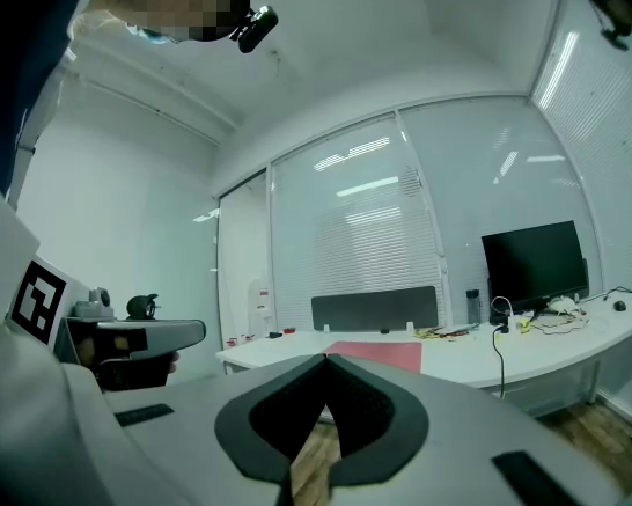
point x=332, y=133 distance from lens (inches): 56.8
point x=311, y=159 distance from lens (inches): 59.7
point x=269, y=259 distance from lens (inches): 60.0
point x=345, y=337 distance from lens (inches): 37.6
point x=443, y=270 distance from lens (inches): 34.2
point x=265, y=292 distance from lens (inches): 65.7
